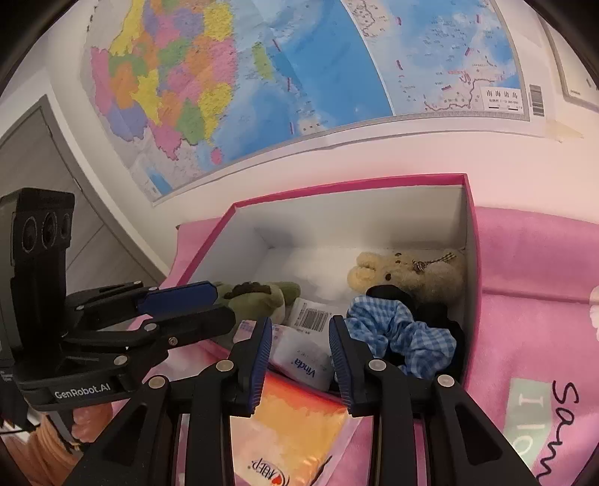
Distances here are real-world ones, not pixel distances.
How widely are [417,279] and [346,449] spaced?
0.151 meters

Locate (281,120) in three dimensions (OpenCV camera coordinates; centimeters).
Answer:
(-2.3, -16.3, 22.6)

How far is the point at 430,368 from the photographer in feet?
0.336

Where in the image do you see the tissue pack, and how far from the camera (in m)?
(303, 355), 0.135 m

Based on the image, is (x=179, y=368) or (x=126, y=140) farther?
(x=126, y=140)

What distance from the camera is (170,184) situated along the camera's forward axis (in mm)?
477

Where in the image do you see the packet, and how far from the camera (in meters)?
(292, 430), 0.124 meters

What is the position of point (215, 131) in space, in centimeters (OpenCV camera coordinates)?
(-12.7, -19.4, 28.1)

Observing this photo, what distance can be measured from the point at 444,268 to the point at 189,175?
0.462m

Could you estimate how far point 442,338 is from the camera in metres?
0.107

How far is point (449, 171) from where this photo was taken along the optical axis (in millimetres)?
176

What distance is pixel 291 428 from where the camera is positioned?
0.410 ft

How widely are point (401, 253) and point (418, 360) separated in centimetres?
11.8

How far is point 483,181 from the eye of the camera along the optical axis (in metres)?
0.159

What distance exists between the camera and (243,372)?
0.247 feet

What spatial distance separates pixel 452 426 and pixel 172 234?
911 millimetres

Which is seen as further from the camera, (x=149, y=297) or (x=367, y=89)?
(x=367, y=89)

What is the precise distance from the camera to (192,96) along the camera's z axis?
0.240 meters

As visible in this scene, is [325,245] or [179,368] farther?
[325,245]
